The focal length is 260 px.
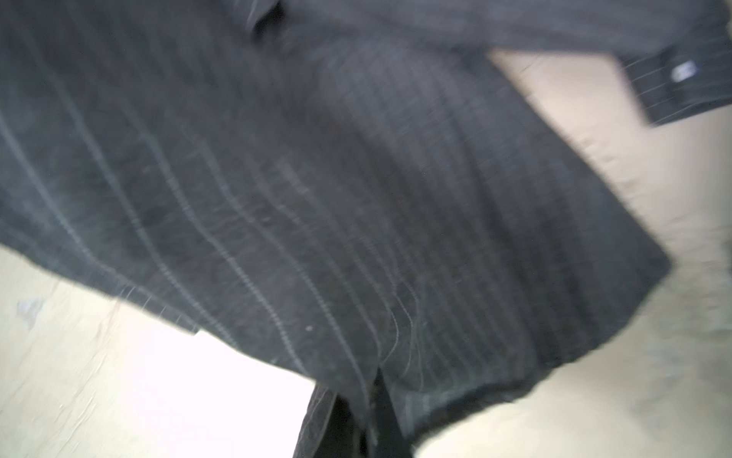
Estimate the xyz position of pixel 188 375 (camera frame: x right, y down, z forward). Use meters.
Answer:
(-0.119, 0.091, 0.171)

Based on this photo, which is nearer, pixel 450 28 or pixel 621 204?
pixel 450 28

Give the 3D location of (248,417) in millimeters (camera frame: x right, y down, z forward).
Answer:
(-78, 117, 170)

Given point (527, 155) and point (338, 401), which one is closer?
point (338, 401)

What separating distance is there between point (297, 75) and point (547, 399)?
10.56 inches

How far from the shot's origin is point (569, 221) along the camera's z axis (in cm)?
18.8

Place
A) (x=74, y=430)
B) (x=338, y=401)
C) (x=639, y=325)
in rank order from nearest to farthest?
(x=338, y=401) < (x=74, y=430) < (x=639, y=325)

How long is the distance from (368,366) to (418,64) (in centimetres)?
18.5

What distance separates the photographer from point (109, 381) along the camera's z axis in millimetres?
168

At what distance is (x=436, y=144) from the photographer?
0.605 feet

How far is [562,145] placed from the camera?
200 millimetres

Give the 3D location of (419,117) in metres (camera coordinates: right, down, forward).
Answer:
(0.038, -0.074, 0.183)

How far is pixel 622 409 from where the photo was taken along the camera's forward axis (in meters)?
0.187

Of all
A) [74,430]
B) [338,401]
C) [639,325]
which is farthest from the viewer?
[639,325]

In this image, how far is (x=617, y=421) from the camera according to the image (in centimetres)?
18.6

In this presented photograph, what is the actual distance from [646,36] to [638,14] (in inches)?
0.62

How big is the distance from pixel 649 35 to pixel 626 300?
0.578ft

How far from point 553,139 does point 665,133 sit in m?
0.099

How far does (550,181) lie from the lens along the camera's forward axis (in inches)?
7.50

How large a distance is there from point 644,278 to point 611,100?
13.3 centimetres

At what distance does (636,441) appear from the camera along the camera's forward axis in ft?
0.607

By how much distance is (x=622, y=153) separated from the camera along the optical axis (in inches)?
8.16

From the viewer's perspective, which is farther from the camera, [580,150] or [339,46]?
[580,150]
